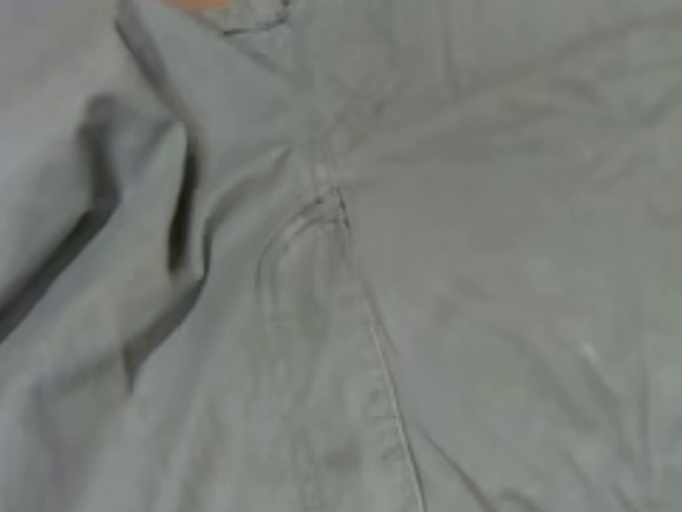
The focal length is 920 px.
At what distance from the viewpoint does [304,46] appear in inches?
17.88

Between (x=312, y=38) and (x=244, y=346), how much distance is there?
0.511 feet

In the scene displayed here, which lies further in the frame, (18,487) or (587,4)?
(587,4)

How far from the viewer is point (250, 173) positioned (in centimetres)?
43.4

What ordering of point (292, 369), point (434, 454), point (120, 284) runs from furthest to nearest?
point (120, 284) → point (292, 369) → point (434, 454)

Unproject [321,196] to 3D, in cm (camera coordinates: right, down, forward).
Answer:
(-0.7, -2.7, 42.2)

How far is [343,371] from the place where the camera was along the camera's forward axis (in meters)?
0.39

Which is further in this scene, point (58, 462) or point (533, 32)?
point (533, 32)

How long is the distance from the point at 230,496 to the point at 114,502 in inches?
1.88

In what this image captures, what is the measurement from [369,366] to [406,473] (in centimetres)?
4.8

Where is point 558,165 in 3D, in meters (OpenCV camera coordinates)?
(0.099, -0.041, 0.406)

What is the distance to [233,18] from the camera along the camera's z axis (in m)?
0.47

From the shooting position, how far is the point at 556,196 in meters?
0.40

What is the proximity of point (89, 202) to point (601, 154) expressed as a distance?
235 millimetres

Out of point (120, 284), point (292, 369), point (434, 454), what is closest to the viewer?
point (434, 454)

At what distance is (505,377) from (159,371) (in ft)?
0.48

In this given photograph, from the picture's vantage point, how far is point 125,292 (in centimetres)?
42.3

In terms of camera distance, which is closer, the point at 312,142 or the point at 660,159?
the point at 660,159

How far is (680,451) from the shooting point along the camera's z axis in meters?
0.35

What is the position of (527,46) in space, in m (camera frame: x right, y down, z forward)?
(0.090, -0.100, 0.432)

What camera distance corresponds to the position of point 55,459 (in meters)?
0.40

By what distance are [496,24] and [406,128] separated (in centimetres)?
7.0

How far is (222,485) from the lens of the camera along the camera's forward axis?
1.252ft
